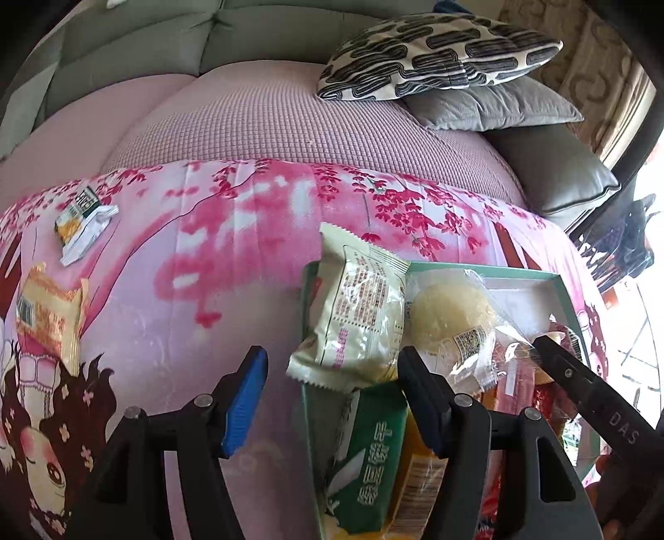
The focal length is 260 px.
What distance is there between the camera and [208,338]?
0.463 feet

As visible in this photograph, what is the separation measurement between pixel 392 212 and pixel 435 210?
0.053 m

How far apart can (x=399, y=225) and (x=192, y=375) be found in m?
0.198

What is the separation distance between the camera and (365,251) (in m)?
0.145

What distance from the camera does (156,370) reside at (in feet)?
0.403

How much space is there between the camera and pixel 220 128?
10.03 inches

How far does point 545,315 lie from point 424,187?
0.199 m

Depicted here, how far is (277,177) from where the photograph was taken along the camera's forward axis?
21.7 centimetres

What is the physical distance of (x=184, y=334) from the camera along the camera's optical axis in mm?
138

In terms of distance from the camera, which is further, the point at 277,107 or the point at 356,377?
the point at 277,107

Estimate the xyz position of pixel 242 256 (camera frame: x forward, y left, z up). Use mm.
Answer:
(172, 63, 21)

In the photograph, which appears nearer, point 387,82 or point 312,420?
point 312,420

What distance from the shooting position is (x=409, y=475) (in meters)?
0.087

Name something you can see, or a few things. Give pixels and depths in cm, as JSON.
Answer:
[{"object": "pink cartoon blanket", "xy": [216, 299], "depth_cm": 15.4}, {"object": "cream packet", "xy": [356, 307], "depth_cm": 12.7}]

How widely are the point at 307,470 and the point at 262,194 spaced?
0.207m

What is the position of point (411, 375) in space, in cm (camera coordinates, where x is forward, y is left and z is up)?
(9.4, -3.2, -3.6)

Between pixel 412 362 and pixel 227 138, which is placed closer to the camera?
pixel 412 362

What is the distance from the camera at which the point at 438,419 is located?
0.068m
